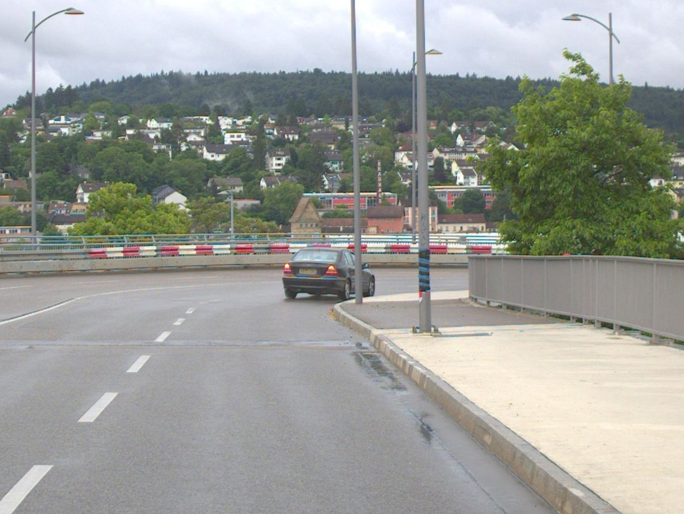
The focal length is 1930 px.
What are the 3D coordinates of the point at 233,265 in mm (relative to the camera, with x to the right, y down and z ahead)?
(-3954, 287, 69961)

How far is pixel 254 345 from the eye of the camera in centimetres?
2620

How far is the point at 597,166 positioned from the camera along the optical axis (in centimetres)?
3725

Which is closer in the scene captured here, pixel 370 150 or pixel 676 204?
pixel 676 204

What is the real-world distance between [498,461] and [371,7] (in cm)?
3080

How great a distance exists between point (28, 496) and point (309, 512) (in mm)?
1679

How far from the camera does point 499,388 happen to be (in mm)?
17091

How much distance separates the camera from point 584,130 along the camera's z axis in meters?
39.8

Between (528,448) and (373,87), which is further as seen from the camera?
(373,87)

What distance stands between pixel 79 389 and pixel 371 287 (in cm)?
2493

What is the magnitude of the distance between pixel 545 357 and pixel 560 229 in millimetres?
17691

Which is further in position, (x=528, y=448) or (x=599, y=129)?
(x=599, y=129)

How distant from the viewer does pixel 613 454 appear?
11943 millimetres

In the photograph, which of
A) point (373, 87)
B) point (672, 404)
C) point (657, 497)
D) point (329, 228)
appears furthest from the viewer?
point (329, 228)

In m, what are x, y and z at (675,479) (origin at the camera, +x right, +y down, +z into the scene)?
(1.85, 1.22, 10.76)

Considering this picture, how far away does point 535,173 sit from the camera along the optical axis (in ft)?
129

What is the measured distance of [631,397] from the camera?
618 inches

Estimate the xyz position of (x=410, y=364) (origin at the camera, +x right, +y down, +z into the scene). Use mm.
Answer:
(804, 1236, 22563)

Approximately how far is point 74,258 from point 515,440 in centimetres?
5077

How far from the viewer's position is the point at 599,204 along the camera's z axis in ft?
124

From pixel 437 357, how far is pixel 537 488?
958 centimetres

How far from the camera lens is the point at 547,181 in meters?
38.6

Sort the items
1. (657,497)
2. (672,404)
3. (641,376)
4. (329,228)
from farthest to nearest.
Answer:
(329,228), (641,376), (672,404), (657,497)
